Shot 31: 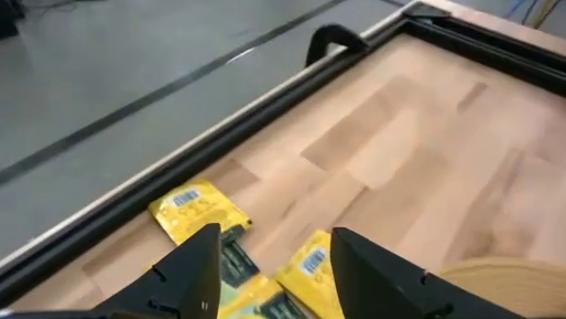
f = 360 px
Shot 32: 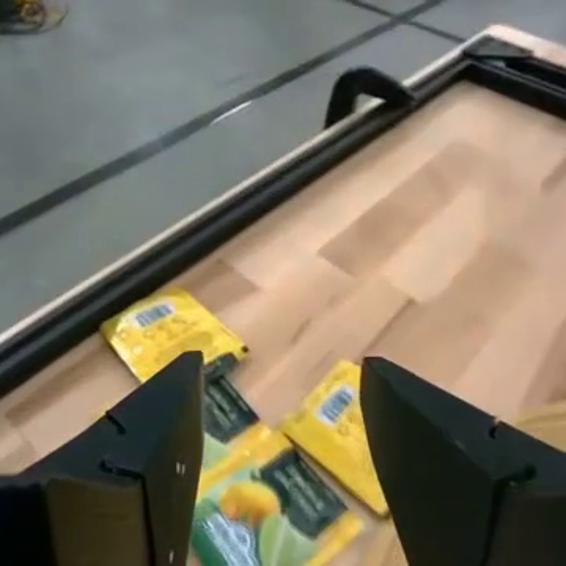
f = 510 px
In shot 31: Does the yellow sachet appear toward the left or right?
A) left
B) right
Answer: A)
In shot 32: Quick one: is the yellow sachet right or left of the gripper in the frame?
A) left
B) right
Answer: A)
